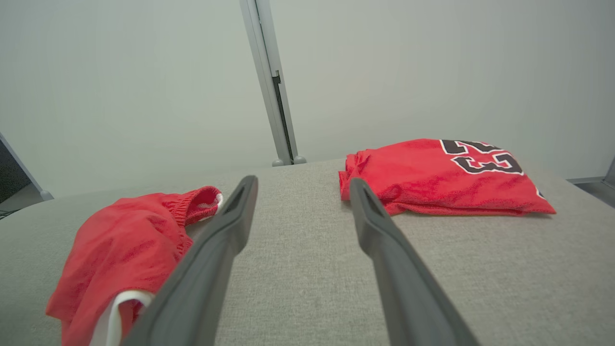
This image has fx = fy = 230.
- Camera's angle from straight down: 60°
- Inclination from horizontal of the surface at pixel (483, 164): 3°
